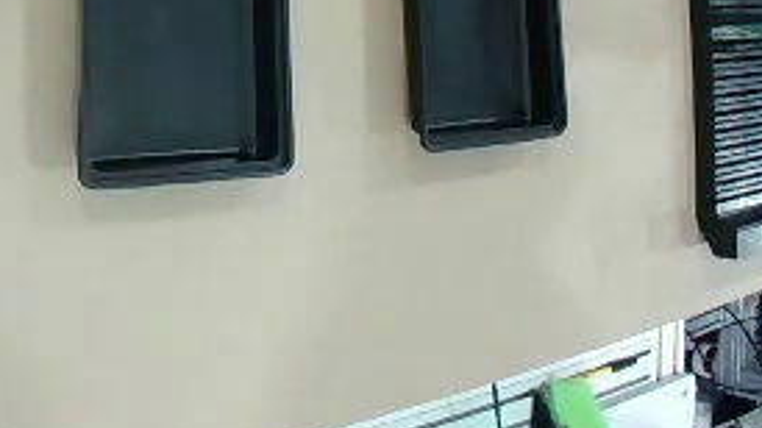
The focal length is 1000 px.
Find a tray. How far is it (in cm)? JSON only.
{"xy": [184, 101], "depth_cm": 61.8}
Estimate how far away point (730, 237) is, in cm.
83.2
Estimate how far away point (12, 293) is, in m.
0.570
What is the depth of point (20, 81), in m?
0.571
